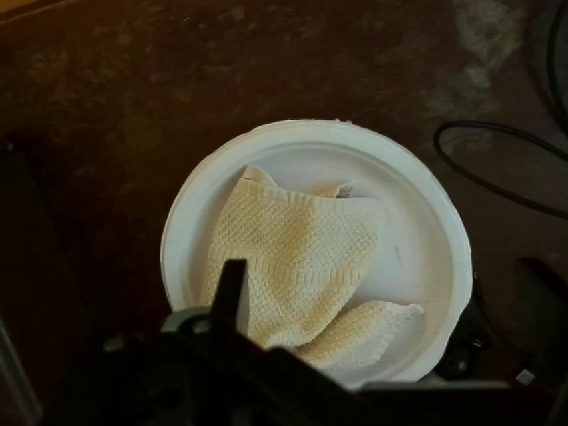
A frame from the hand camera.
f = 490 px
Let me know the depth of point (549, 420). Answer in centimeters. It's about 7.7 cm away.
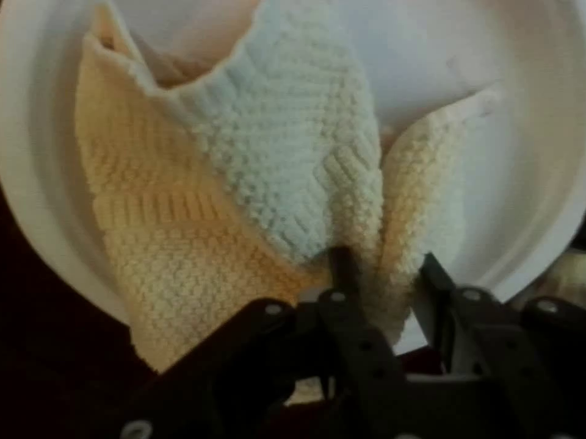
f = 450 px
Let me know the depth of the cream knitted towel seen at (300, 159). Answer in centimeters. It's about 15.1 cm away.
